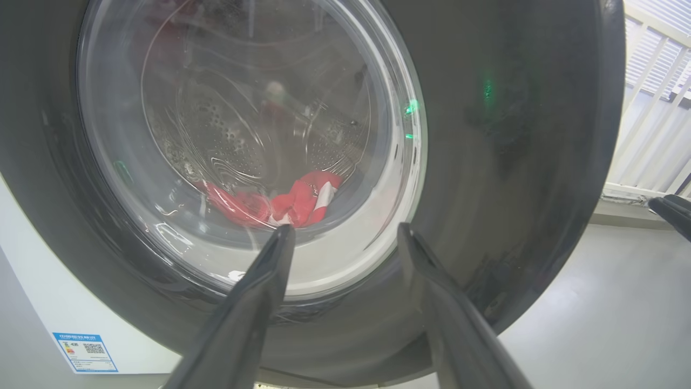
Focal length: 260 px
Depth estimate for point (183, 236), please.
348 mm
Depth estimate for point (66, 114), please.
241 mm
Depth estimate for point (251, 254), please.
369 mm
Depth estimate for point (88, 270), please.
288 mm
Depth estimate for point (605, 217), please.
1533 mm
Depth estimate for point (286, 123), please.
353 mm
